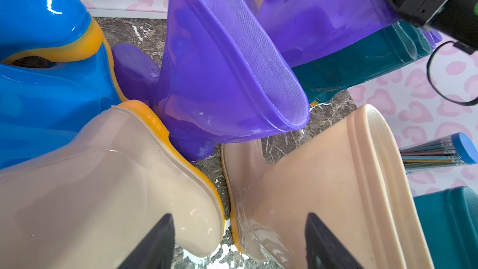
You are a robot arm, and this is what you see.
fingertip move to the tall purple boot at (224, 92) - left: 1 centimetre, up: 2 centimetres, forward: 10 centimetres
side shift to align with the beige boot at (341, 178) - right: 9 centimetres
gripper advance to level with the beige boot at (341, 178) - 7 centimetres
